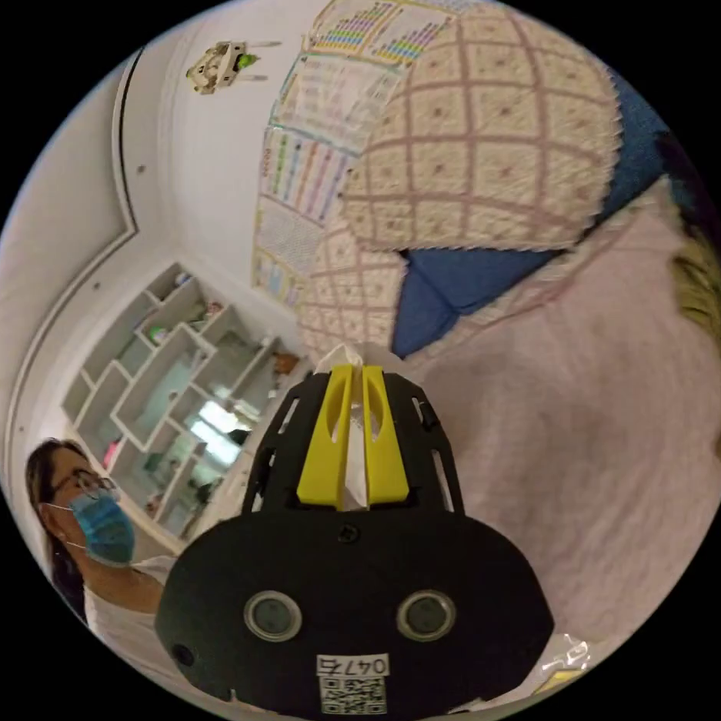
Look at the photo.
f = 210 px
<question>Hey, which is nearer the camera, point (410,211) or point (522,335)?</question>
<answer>Point (522,335).</answer>
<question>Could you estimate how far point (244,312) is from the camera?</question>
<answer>2.089m.</answer>
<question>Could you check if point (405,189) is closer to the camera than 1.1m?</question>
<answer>Yes.</answer>
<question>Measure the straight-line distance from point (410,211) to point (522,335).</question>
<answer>0.469m.</answer>
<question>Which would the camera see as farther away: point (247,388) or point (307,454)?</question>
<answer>Point (247,388).</answer>
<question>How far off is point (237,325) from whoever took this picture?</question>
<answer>2.349m.</answer>
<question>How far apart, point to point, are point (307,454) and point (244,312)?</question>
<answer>2.427m.</answer>
